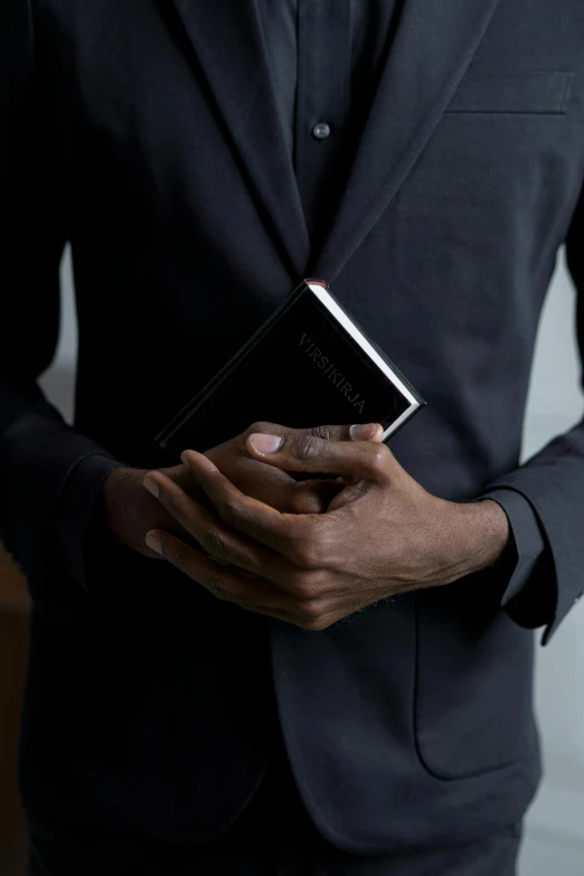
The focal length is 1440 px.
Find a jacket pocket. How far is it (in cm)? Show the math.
Position in the image: (470, 683)
Edges: (465, 580), (474, 774)
Apparent span = sqrt((474 - 465)^2 + (774 - 580)^2) = 194 px
True span ≈ 11.0 cm
Depth = focal length * true span / apparent span = 1440 * 11.0 / 194 = 81.6 cm
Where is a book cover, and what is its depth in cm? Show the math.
Position in the image: (297, 377)
Edges: (156, 438), (386, 355)
Apparent span = sqrt((386 - 156)^2 + (438 - 355)^2) = 245 px
True span ≈ 12.5 cm
Depth = focal length * true span / apparent span = 1440 * 12.5 / 245 = 73.5 cm
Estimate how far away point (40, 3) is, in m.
0.795
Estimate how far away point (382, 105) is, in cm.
76.5
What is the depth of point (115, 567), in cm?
82.2
